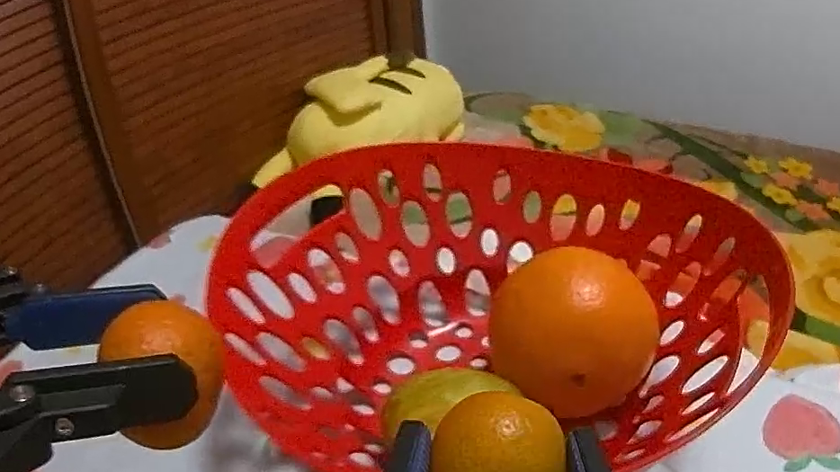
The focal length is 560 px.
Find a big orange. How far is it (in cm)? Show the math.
Location: (573, 317)
Edge pixels: (506, 279), (641, 379)
Span in pixels = √((641 − 506)² + (379 − 279)²) = 168 px
True span ≈ 7.5 cm
Distance from the camera = focal length × true span / span in pixels = 560 × 7.5 / 168 = 25.0 cm
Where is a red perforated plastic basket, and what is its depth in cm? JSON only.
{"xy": [323, 317], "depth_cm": 27.4}
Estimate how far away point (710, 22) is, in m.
1.675
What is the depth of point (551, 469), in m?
0.113
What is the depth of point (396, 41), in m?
1.221
